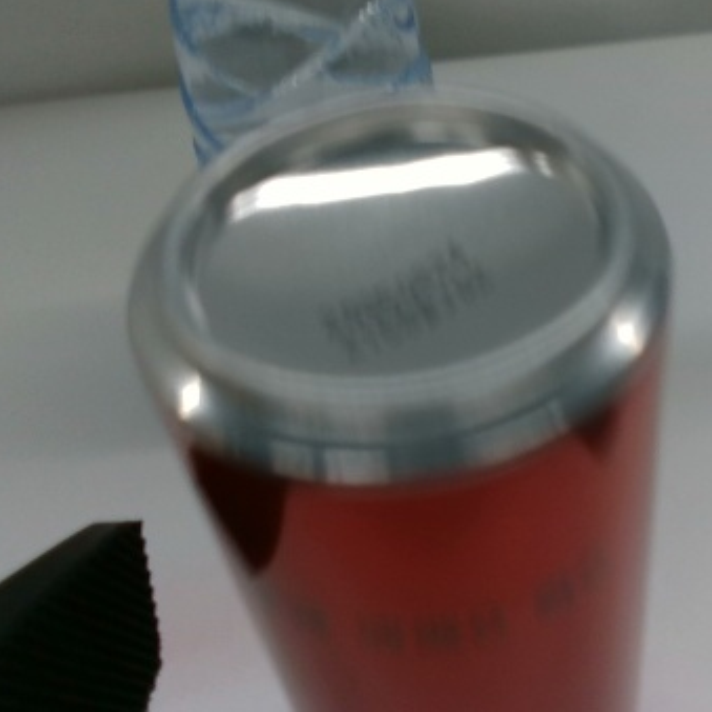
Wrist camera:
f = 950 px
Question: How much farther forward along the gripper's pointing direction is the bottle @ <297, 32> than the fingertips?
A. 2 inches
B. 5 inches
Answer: B.

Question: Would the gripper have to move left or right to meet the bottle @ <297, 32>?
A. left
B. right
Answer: A.

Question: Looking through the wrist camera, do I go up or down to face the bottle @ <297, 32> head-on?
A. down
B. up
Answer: B.

